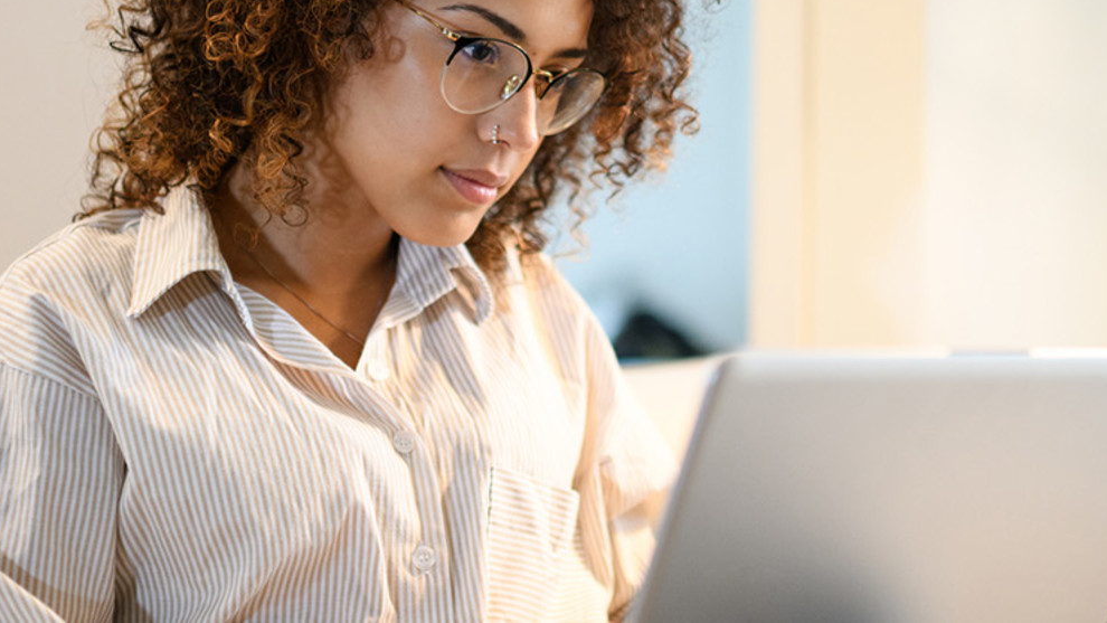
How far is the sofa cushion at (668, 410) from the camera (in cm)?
173.0
